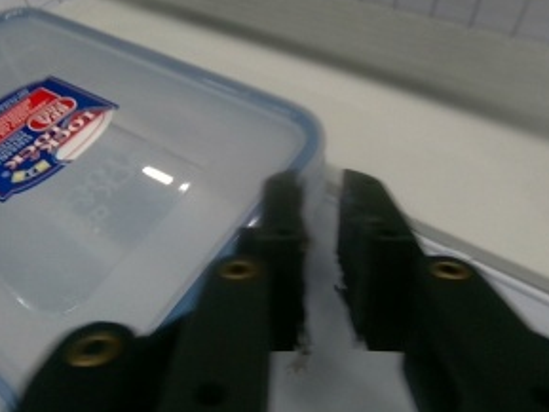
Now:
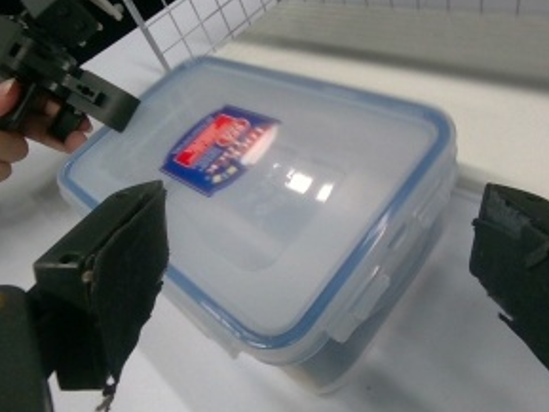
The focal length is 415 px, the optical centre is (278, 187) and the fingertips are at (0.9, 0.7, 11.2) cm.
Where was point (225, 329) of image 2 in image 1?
out of view
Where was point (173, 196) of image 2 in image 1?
out of view
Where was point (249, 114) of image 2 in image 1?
[79, 93]
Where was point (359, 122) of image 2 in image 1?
[220, 113]
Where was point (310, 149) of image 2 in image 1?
[161, 139]
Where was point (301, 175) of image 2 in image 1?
[148, 169]
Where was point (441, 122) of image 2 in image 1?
[310, 125]
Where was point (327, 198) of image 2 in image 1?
[180, 197]
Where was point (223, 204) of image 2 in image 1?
[26, 209]
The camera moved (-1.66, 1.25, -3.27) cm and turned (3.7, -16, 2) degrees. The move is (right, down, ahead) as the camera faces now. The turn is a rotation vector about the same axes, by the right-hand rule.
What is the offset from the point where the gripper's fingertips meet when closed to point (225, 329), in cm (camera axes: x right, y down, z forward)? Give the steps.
Same point in image 1: out of view, so can't triangulate
Depth ≈ 13.6 cm
Right of the camera = (x − centre x) × depth ÷ focal length = (225 − 278) × 13.6 ÷ 415 = -1.7 cm
Down from the camera = (y − centre y) × depth ÷ focal length = (329 − 187) × 13.6 ÷ 415 = 4.7 cm
From the fingertips = (right, down, depth) − fingertips = (-1.7, 4.7, 13.6) − (0.9, 0.7, 11.2) = (-2.6, 4.0, 2.4) cm
If I closed now, would that point be between the fingertips? no
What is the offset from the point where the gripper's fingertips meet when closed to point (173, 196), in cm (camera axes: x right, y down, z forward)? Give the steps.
Same point in image 1: out of view, so can't triangulate
Depth ≈ 18.8 cm
Right of the camera = (x − centre x) × depth ÷ focal length = (173 − 278) × 18.8 ÷ 415 = -4.8 cm
Down from the camera = (y − centre y) × depth ÷ focal length = (196 − 187) × 18.8 ÷ 415 = 0.4 cm
From the fingertips = (right, down, depth) − fingertips = (-4.8, 0.4, 18.8) − (0.9, 0.7, 11.2) = (-5.7, -0.3, 7.6) cm
If I closed now, would that point be between the fingertips? no
